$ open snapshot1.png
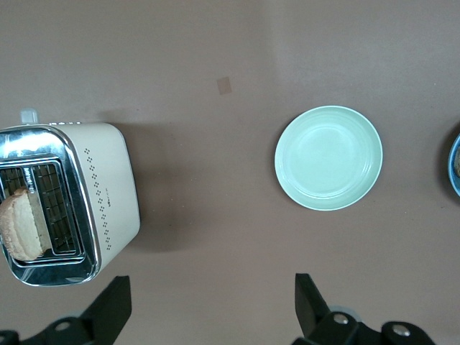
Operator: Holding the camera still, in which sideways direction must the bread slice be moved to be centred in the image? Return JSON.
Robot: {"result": "right"}
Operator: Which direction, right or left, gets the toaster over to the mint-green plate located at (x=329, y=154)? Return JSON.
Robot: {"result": "right"}
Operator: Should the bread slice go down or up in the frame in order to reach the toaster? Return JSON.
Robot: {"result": "up"}
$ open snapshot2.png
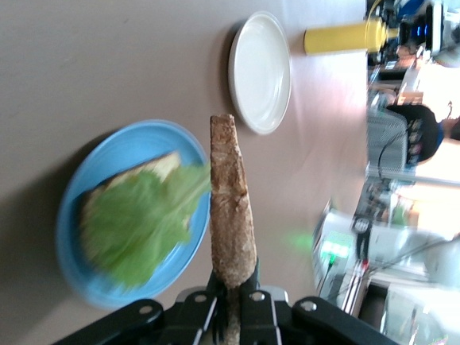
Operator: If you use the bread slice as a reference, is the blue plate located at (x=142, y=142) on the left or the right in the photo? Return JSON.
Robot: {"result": "left"}
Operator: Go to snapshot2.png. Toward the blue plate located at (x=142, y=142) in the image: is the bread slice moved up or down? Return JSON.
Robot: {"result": "up"}
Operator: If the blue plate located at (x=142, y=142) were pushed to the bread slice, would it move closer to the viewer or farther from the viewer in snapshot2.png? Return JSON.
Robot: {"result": "closer"}
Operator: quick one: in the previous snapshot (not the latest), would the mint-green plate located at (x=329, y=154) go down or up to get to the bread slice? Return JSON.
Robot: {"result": "down"}
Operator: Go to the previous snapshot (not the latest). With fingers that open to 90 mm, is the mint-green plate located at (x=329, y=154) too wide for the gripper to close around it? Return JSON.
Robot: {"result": true}
